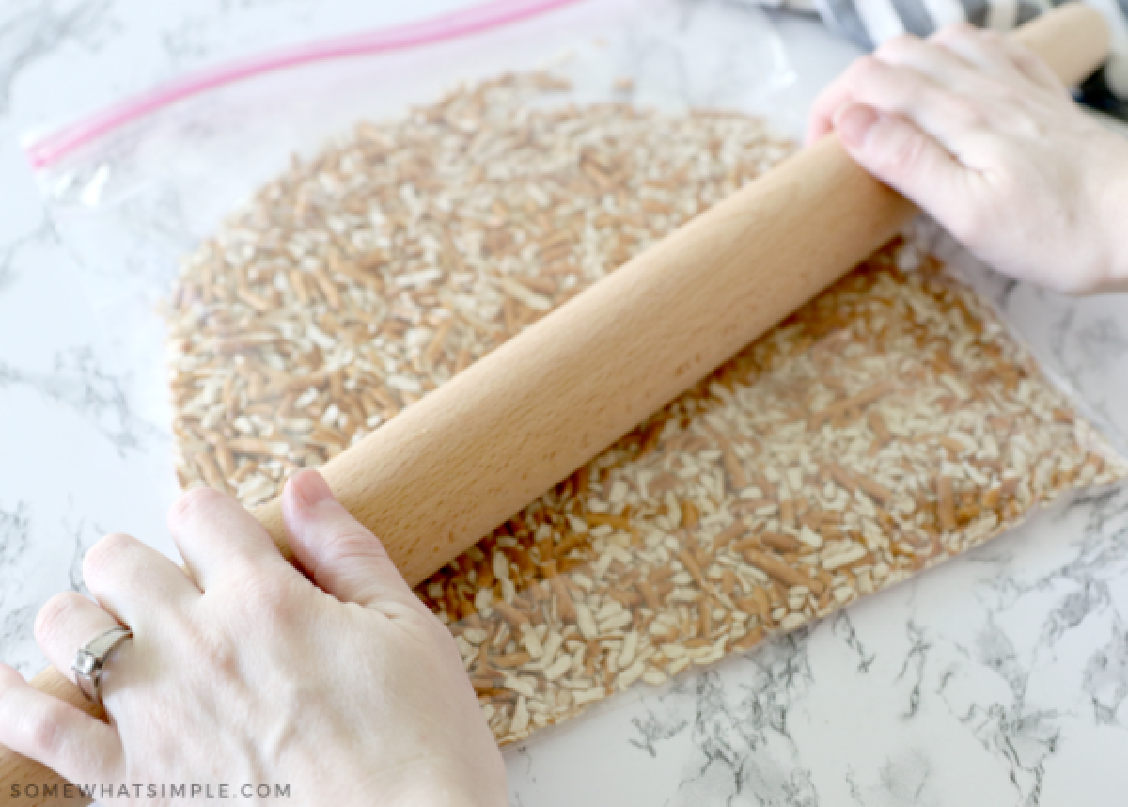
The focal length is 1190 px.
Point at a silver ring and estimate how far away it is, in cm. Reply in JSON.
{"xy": [96, 661], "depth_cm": 29.6}
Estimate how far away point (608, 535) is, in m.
0.40
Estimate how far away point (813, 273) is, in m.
0.43
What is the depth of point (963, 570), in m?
0.40
